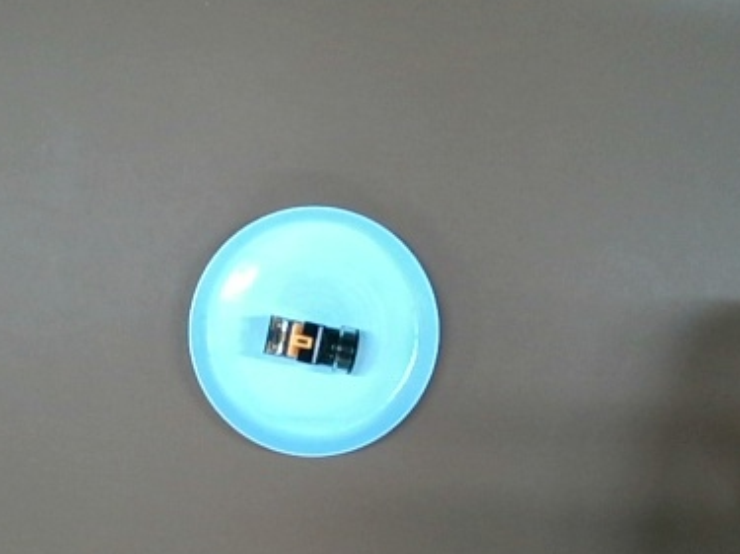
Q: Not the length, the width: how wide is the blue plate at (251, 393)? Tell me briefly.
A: Maybe 18.6 centimetres.
